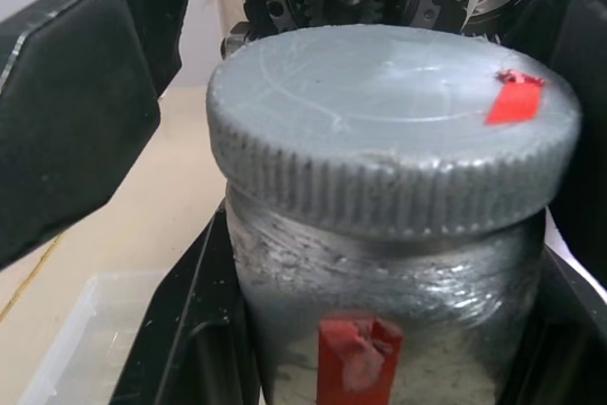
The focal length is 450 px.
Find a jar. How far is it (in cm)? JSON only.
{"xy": [308, 100], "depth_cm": 5.6}
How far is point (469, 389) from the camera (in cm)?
6.3
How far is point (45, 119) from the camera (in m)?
0.058
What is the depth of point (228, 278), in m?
0.065
